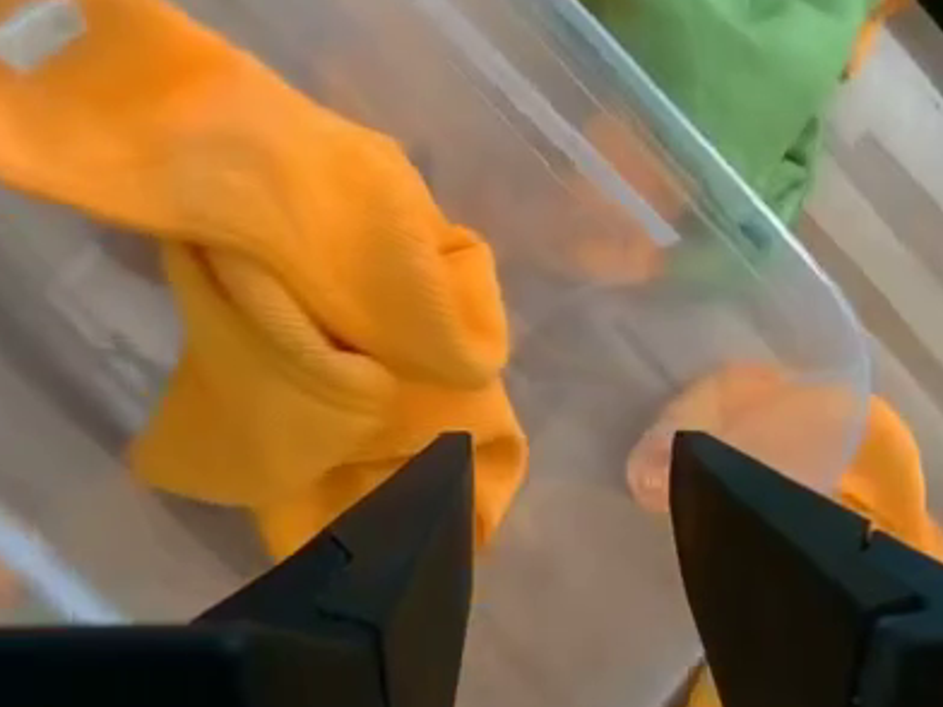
What's the distance from the claw tips to the bright orange cloth at pixel column 292, row 330?
The bright orange cloth at pixel column 292, row 330 is located 13 centimeters from the end effector's fingertips.
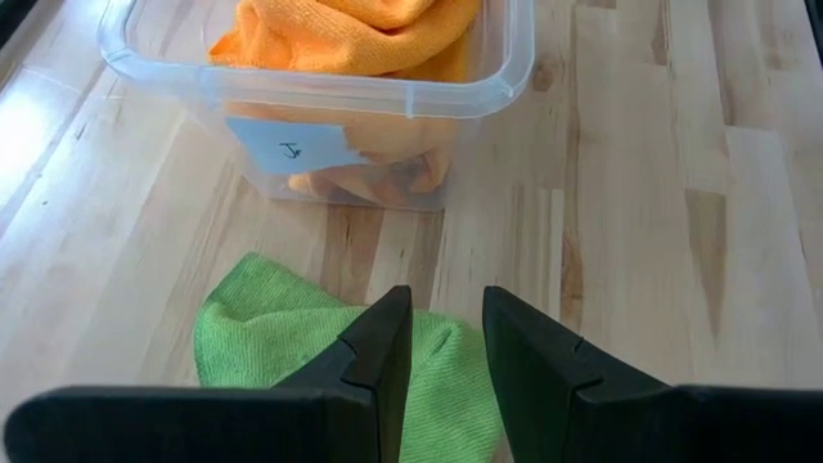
What's the distance from the claw tips to the green towel at pixel column 278, row 341?
The green towel at pixel column 278, row 341 is located 16 centimeters from the end effector's fingertips.
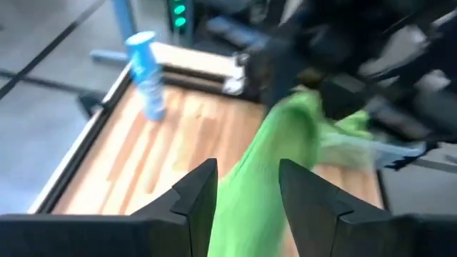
What's the distance from the claw tips to the green cloth at pixel column 268, row 178?
The green cloth at pixel column 268, row 178 is located 4 centimeters from the end effector's fingertips.
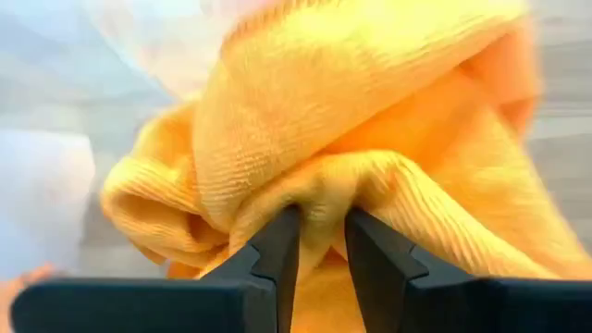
What's the distance from the claw tips to the orange towel at pixel column 351, row 139?
The orange towel at pixel column 351, row 139 is located 3 centimeters from the end effector's fingertips.
